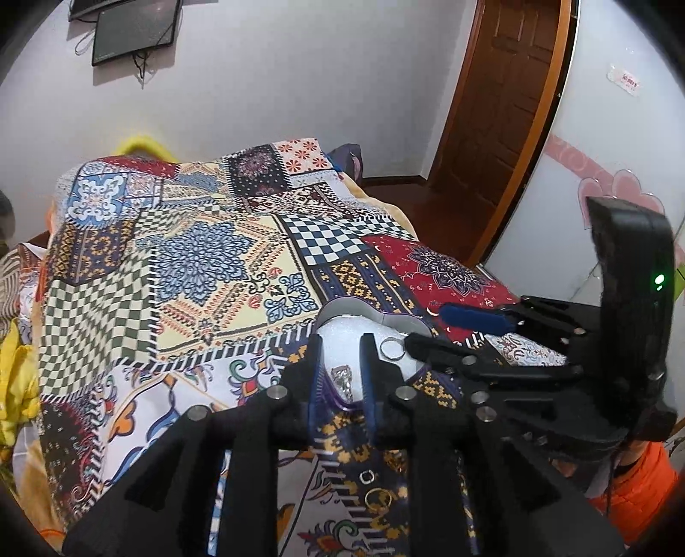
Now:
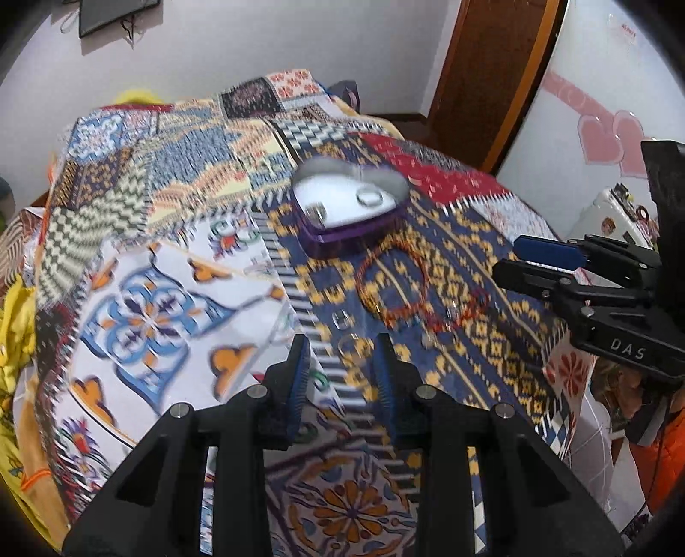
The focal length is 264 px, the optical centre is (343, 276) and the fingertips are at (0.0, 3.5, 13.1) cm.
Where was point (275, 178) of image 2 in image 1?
[292, 310]
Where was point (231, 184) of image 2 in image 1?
[245, 311]
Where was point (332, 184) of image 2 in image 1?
[353, 330]
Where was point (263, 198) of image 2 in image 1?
[281, 335]
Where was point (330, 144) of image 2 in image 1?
[346, 262]
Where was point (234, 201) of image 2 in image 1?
[251, 336]
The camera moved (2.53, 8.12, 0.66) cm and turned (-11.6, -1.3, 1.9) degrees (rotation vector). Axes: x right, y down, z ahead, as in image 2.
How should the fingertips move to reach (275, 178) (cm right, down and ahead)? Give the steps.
In image 1: (292, 310)
Lens distortion: too large to triangulate
Depth ≈ 24.8 cm
Right of the camera ≈ -6.9 cm
Down from the camera ≈ -9.9 cm
From the fingertips = (right, down, depth) - fingertips = (-6.9, -9.9, 24.8) - (0.0, 3.5, 13.1) = (-6.9, -13.4, 11.7) cm
Between the fingers? no
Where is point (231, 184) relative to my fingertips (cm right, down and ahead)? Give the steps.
In image 1: (245, 311)
Lens distortion: too large to triangulate
Depth ≈ 23.9 cm
Right of the camera ≈ -11.4 cm
Down from the camera ≈ -9.4 cm
From the fingertips = (right, down, depth) - fingertips = (-11.4, -9.4, 23.9) - (0.0, 3.5, 13.1) = (-11.4, -12.9, 10.8) cm
Between the fingers? no
